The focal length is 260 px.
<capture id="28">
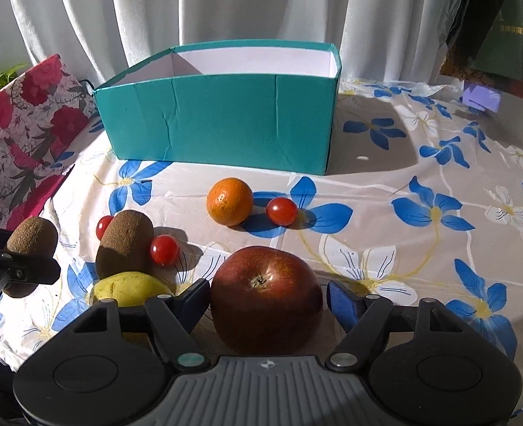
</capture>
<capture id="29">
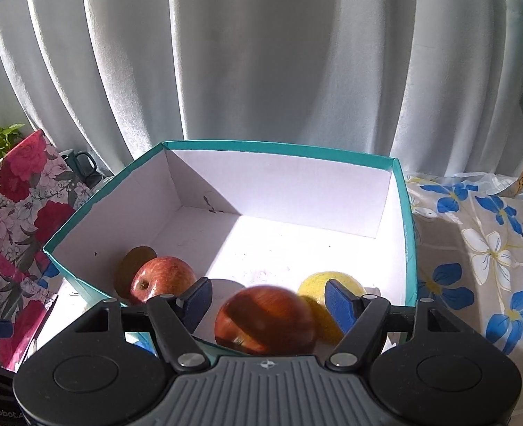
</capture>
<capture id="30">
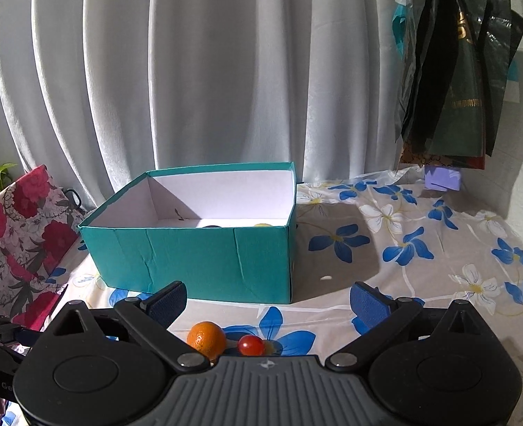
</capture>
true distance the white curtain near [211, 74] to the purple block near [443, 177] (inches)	20
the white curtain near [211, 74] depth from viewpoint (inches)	19
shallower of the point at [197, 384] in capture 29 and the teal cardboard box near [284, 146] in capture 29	point at [197, 384] in capture 29
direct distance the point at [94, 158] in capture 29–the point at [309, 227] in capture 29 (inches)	19
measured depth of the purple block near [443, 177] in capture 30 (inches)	15
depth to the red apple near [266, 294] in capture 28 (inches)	4
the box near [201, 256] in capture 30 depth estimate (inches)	11
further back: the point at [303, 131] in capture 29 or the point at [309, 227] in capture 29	point at [303, 131] in capture 29
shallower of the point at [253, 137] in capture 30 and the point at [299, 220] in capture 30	point at [299, 220] in capture 30
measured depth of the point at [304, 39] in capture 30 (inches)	18
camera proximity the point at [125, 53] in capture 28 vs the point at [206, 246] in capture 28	point at [206, 246] in capture 28
